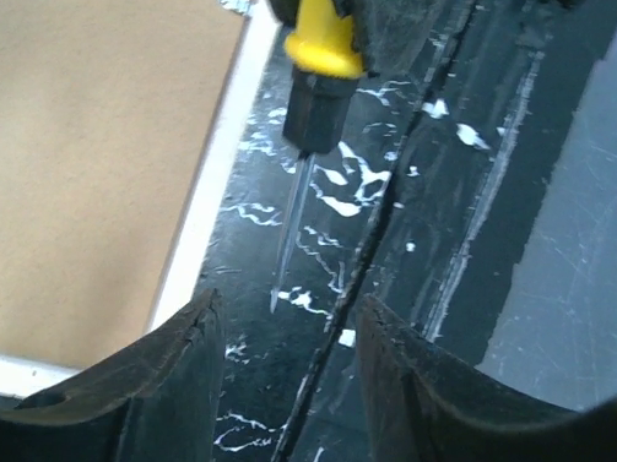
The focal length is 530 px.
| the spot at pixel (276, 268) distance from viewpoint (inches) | 12.6 |
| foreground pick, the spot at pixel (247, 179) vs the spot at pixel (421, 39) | spot at pixel (421, 39) |
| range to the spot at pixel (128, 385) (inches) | 3.1 |
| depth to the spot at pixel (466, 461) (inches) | 2.3 |
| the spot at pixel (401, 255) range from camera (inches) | 14.1 |
